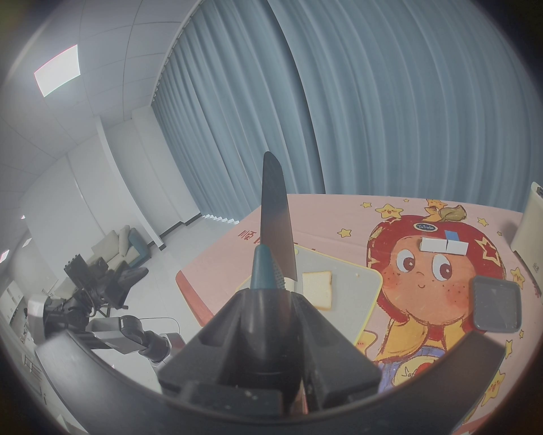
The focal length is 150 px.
Prompt: Tell me the distance between the camera and the spot at pixel (141, 239).
Response: It's about 250.7 cm away.

Prompt: Depth reading at the spot at pixel (333, 223)?
Response: Approximately 41.2 cm.

Prompt: depth from camera for the spot at pixel (168, 119)
Response: About 197.5 cm from the camera.

Prompt: How far is the spot at pixel (385, 278) from the spot at pixel (141, 239)?
Response: ~379.8 cm

